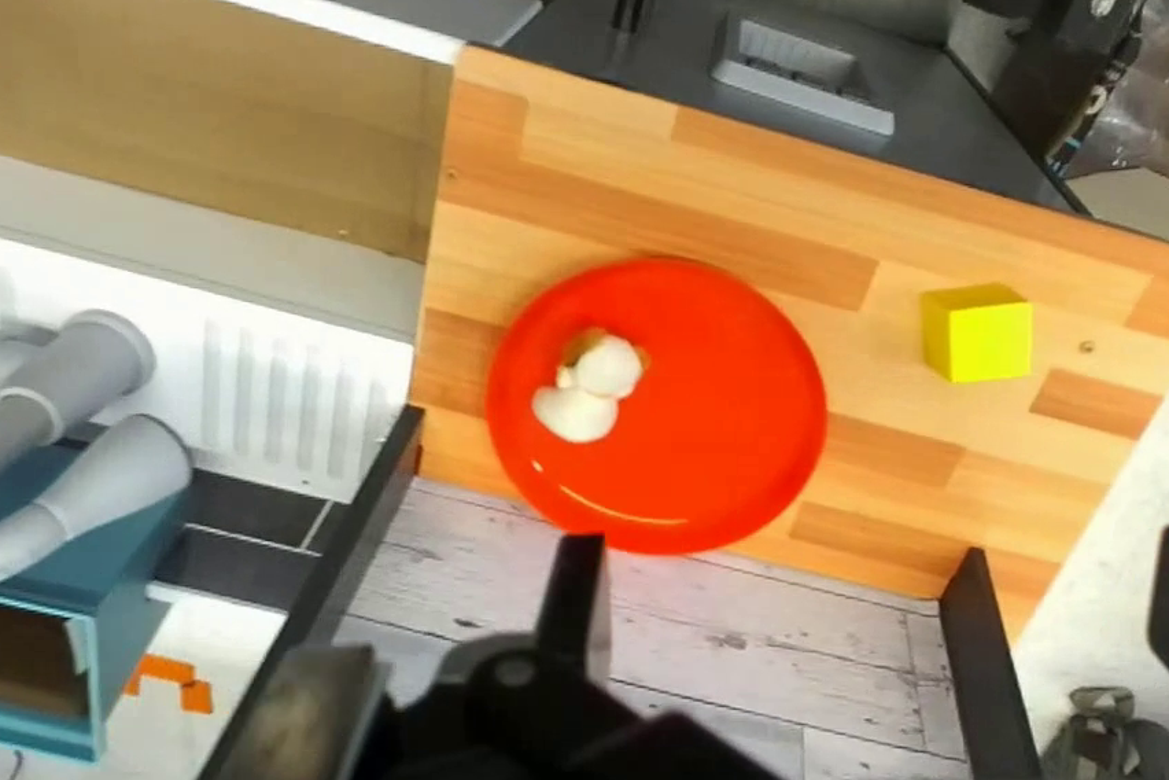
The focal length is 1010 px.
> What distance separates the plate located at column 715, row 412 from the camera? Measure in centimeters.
56.2cm.
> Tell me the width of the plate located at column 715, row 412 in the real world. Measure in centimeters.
18.6cm.
